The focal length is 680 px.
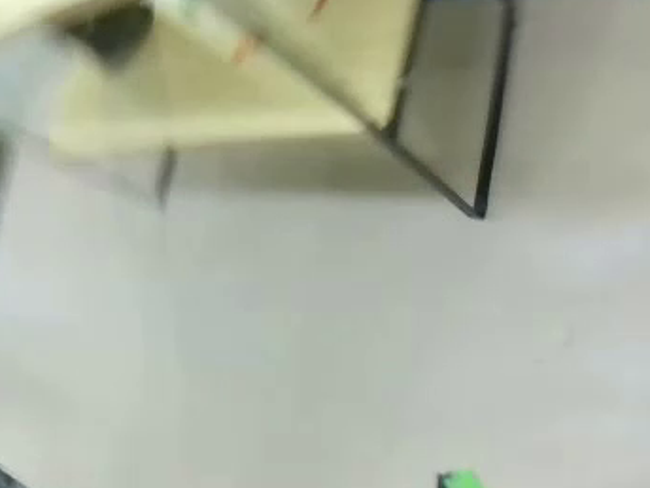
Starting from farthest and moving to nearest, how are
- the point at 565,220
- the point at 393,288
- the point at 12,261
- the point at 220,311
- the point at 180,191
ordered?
the point at 12,261
the point at 180,191
the point at 220,311
the point at 393,288
the point at 565,220

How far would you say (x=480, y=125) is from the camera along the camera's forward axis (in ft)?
1.83

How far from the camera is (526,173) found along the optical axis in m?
0.53

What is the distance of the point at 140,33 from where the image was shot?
1.956 feet

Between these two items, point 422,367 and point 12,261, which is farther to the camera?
point 12,261

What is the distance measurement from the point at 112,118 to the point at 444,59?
304 millimetres

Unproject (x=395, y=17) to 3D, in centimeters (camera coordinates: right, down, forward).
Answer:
(4.8, -14.6, 42.6)

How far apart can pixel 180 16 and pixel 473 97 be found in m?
0.26

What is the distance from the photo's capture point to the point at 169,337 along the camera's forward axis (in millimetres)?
708

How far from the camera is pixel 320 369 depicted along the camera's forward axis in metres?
0.59

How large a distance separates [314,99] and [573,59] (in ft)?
0.76

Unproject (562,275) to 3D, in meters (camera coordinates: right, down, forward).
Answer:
(0.177, 0.021, 0.486)

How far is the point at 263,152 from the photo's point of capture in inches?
27.46

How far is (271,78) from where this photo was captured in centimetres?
47.7

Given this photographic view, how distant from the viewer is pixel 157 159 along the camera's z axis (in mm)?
797

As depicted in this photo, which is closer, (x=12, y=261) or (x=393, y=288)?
(x=393, y=288)

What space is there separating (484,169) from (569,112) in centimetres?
8.4

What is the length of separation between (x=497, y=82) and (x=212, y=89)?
0.24 m

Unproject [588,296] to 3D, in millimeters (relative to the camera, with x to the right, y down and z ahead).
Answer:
(193, 35, 471)

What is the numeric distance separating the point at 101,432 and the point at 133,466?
7.4 cm

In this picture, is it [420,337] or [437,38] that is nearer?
[420,337]

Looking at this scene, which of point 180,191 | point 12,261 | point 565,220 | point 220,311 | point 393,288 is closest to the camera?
point 565,220

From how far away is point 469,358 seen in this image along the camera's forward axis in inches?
20.17
